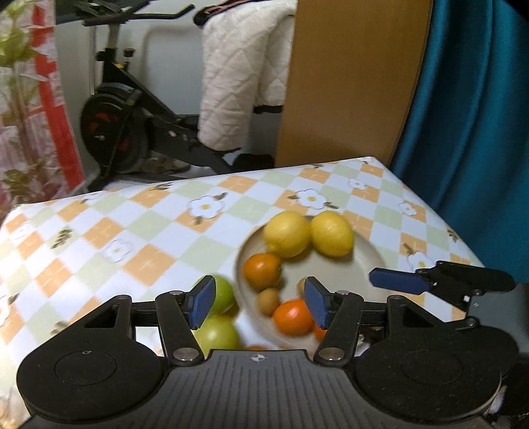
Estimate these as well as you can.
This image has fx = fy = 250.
If the exercise bike seen at (125, 122) and the orange seen at (293, 317) were swept leftward together in the camera's view, which of the exercise bike seen at (125, 122) or the orange seen at (293, 317) would be at the back, liable to be bumped from behind? Answer: the orange
When the green fruit seen at (217, 332) is spotted after the exercise bike seen at (125, 122) during a straight side-to-side glance across the photo, toward which side, left or right, is the glance moving? Answer: right
Would the orange seen at (293, 317) need a longer hook than the exercise bike seen at (125, 122) to pull it in to the camera? Answer: no
